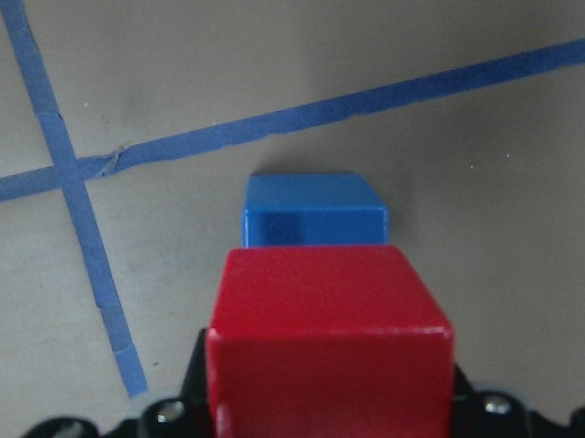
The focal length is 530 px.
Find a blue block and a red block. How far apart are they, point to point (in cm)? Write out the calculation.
Blue block: at (314, 210), depth ~ 17.6 cm
Red block: at (325, 348), depth ~ 11.7 cm
Difference in the image plane ~ 2.5 cm
Depth difference = 17.6 - 11.7 = 5.9 cm
Distance = sqrt(difference in the image plane**2 + depth difference**2) = sqrt(2.5**2 + 5.9**2) = 6.4 cm
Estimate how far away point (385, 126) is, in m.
0.219
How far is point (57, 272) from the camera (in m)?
0.231
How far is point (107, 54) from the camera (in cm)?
21.2
